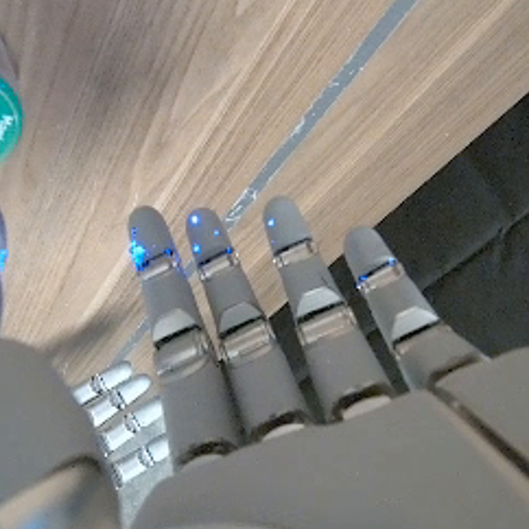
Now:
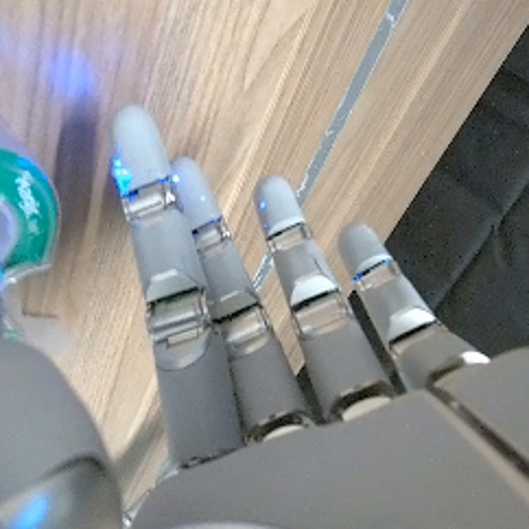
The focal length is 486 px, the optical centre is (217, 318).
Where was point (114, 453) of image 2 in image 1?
[70, 325]
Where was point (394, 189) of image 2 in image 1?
[408, 161]
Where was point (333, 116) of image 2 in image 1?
[340, 68]
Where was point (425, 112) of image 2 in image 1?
[455, 91]
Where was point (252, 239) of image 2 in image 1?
[234, 167]
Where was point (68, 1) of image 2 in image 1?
out of view
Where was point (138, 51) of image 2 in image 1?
out of view
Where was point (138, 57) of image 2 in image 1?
out of view
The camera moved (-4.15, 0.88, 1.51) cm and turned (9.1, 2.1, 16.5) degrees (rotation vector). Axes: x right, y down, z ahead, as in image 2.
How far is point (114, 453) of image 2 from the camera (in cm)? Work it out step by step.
Match in image 1: (70, 325)
Lens distortion: small, but non-square pixels can throw off triangulation
Depth by eye ≈ 37.5 cm
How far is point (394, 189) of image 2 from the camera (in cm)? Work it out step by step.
Match in image 1: (408, 161)
Lens distortion: small, but non-square pixels can throw off triangulation
Depth by eye ≈ 45.6 cm
